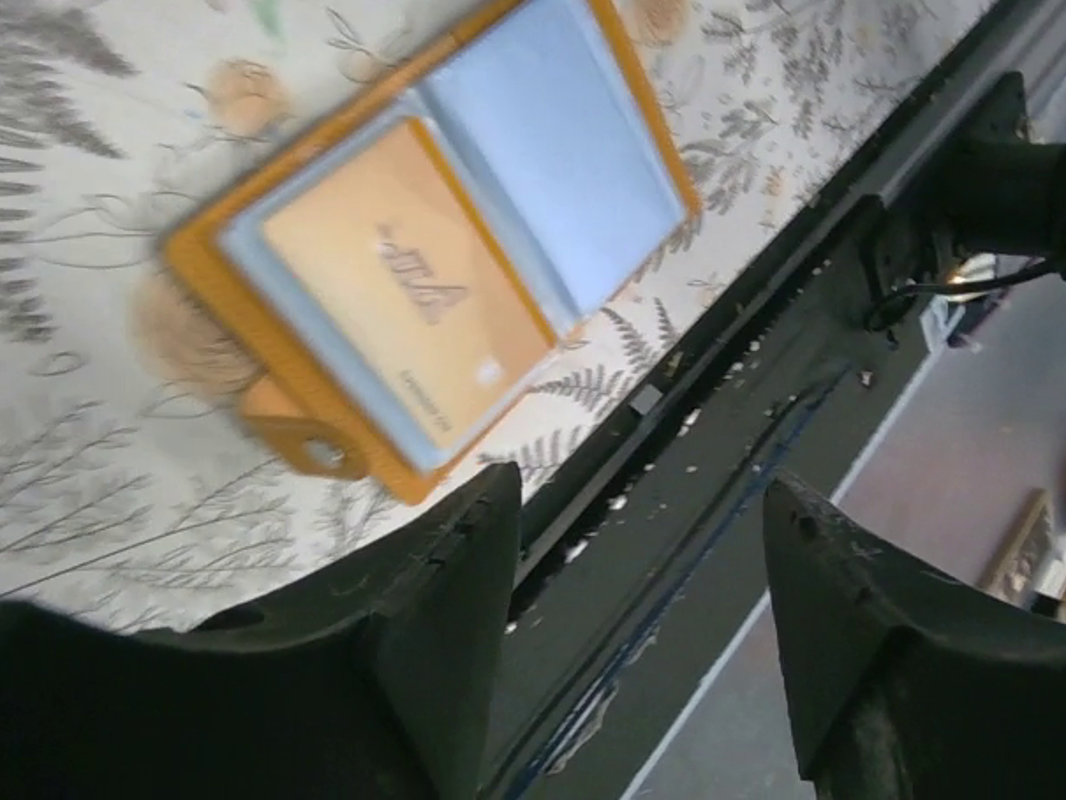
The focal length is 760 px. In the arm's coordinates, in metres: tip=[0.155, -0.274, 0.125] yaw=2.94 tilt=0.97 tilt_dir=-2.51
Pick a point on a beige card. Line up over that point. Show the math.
Beige card: at (377, 237)
Going straight down, the gripper lands at: (394, 395)
Gap right in the image ~ -0.002 m
Gap up in the image ~ 0.045 m
Image right, in the arm's axes = (cos(yaw), sin(yaw)) = (cos(2.94), sin(2.94)) = (-0.980, 0.200)
Image up, in the arm's axes = (-sin(yaw), cos(yaw)) = (-0.200, -0.980)
Move = gap right * image right + gap up * image up = -0.002 * (-0.980, 0.200) + 0.045 * (-0.200, -0.980) = (-0.007, -0.044) m
Target = tip + move = (0.155, -0.274) + (-0.007, -0.044) = (0.148, -0.318) m
Length of the move = sqrt((-0.007)**2 + (-0.044)**2) = 0.045 m
Lined up before the move (within 0.02 m)? 0.045 >= 0.02, so no
